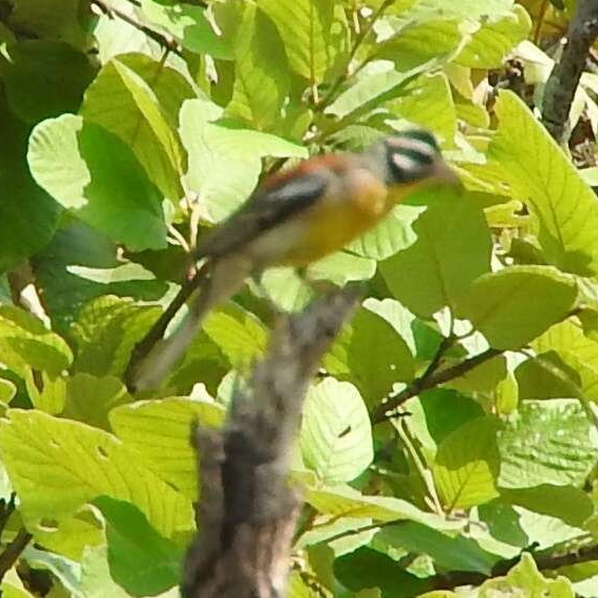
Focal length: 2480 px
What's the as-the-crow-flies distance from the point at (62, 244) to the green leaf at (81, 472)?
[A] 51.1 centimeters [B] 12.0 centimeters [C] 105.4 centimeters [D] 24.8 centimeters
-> [D]
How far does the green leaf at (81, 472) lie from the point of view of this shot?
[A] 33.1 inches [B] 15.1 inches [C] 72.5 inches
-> [A]
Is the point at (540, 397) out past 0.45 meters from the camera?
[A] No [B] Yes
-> [B]
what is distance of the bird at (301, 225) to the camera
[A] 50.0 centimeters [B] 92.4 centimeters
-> [B]
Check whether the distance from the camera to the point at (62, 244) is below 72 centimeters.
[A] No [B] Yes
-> [A]
